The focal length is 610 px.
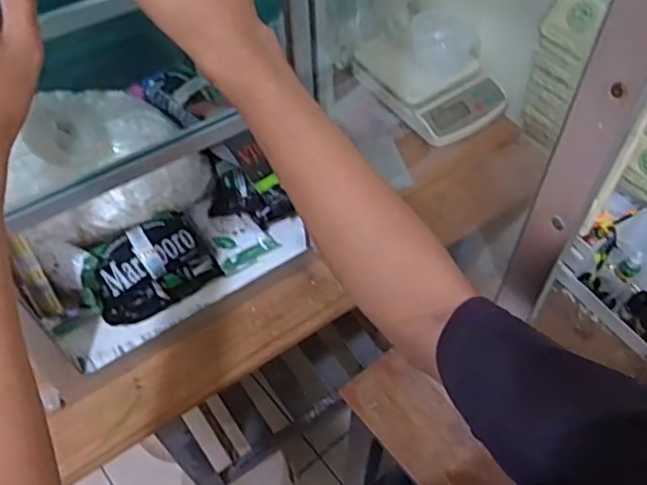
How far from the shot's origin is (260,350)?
72.0 cm

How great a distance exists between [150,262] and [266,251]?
0.440 ft

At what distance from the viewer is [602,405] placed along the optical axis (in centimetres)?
31.0

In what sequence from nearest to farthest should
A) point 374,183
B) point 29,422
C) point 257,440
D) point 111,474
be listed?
point 29,422 < point 374,183 < point 257,440 < point 111,474

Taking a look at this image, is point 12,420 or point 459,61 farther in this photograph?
point 459,61

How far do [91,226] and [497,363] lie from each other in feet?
1.607

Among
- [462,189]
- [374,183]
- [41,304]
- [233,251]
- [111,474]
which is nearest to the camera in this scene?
[374,183]

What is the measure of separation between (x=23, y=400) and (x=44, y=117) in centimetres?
35.0

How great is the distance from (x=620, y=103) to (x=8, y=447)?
0.353 metres

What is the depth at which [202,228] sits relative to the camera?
74.1cm

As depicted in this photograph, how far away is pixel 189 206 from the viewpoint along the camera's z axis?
29.63 inches

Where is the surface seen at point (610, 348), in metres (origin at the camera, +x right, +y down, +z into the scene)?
(0.391, 0.145, 0.800)

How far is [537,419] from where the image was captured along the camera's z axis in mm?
326

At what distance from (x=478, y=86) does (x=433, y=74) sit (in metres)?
0.093

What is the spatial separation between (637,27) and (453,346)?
21.0 centimetres

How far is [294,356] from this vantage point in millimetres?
1171

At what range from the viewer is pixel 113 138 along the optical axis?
2.251ft

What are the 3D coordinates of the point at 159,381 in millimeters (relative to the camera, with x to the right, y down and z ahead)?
(-183, 156, 700)

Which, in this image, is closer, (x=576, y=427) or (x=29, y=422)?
(x=576, y=427)

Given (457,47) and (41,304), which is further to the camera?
(457,47)

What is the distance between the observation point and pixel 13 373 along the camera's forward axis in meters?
0.342

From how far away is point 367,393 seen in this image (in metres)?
0.774

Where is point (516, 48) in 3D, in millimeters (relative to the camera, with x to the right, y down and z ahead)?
(276, -277, 860)
